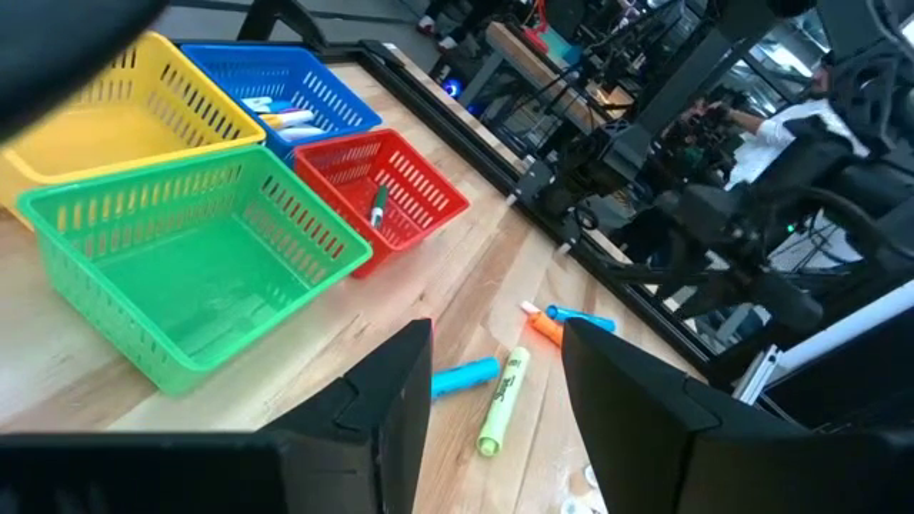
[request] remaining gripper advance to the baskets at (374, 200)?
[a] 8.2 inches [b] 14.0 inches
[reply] b
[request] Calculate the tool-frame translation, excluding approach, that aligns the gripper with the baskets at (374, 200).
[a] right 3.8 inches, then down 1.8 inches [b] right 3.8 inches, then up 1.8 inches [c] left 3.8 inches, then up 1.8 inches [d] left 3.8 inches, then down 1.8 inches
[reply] d
